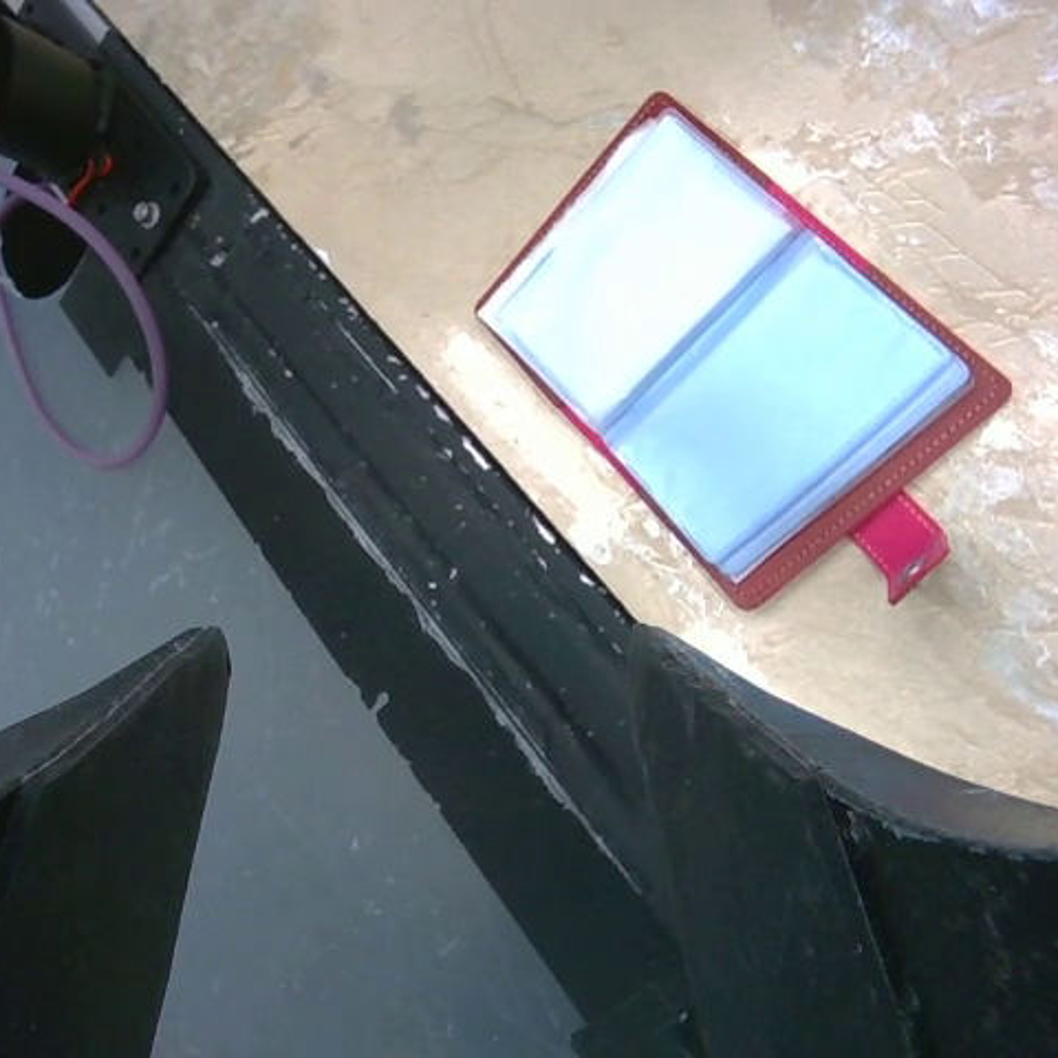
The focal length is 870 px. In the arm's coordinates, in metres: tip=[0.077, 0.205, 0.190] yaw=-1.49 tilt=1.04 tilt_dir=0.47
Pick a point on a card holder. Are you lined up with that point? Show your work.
Card holder: at (748, 369)
Spot straight below the gripper: (707, 614)
Offset right in the picture: about 0.018 m
Offset up in the picture: about 0.080 m
Picture right, in the arm's axes = (cos(yaw), sin(yaw)) = (cos(-1.49), sin(-1.49)) = (0.081, -0.997)
Picture up, in the arm's axes = (-sin(yaw), cos(yaw)) = (0.997, 0.081)
Move = offset right * picture right + offset up * picture up = 0.018 * (0.081, -0.997) + 0.080 * (0.997, 0.081) = (0.081, -0.011) m
Target = tip + move = (0.077, 0.205) + (0.081, -0.011) = (0.158, 0.194) m
Length of the move = sqrt(0.081^2 + (-0.011)^2) = 0.082 m
Lined up (within 0.02 m)? 0.082 >= 0.02, so no
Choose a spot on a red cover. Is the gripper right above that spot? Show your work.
Red cover: at (988, 391)
Spot straight below the gripper: (707, 614)
Offset right in the picture: about 0.085 m
Offset up in the picture: about 0.067 m
Picture right, in the arm's axes = (cos(yaw), sin(yaw)) = (cos(-1.49), sin(-1.49)) = (0.081, -0.997)
Picture up, in the arm's axes = (-sin(yaw), cos(yaw)) = (0.997, 0.081)
Move = offset right * picture right + offset up * picture up = 0.085 * (0.081, -0.997) + 0.067 * (0.997, 0.081) = (0.074, -0.079) m
Target = tip + move = (0.077, 0.205) + (0.074, -0.079) = (0.151, 0.126) m
Length of the move = sqrt(0.074^2 + (-0.079)^2) = 0.108 m
Lined up (within 0.02 m)? 0.108 >= 0.02, so no
